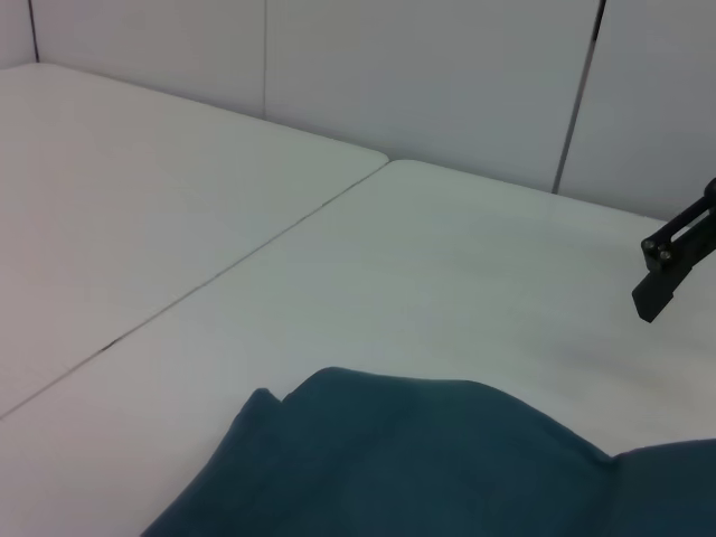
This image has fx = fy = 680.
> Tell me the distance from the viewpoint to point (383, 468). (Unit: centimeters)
37.5 cm
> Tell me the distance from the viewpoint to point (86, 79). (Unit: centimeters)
97.6 cm
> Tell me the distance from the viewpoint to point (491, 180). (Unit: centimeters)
78.6 cm
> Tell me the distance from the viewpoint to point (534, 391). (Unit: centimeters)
45.0 cm
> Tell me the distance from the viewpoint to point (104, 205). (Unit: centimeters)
63.6 cm
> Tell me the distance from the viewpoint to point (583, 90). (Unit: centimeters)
72.5 cm
